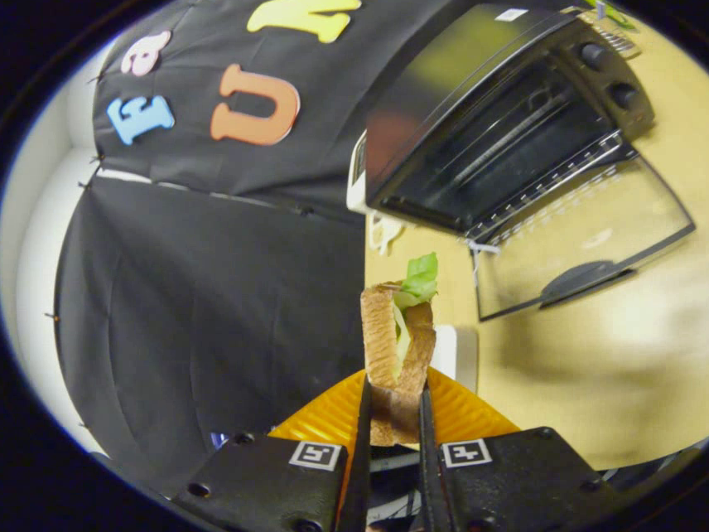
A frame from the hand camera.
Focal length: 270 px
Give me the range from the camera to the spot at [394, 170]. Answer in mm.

264

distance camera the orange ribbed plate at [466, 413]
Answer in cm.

8.4

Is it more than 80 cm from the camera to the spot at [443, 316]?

no

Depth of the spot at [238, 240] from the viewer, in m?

0.985

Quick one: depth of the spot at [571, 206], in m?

0.233

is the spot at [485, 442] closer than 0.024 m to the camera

no

